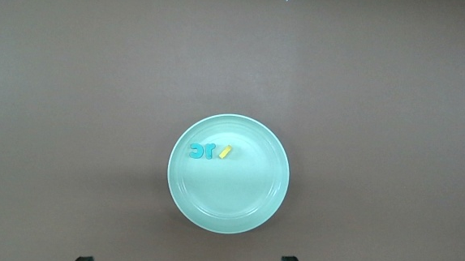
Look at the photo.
Would the green plate at x=230, y=194 go between two walls 40 cm apart? Reply YES or NO.
YES
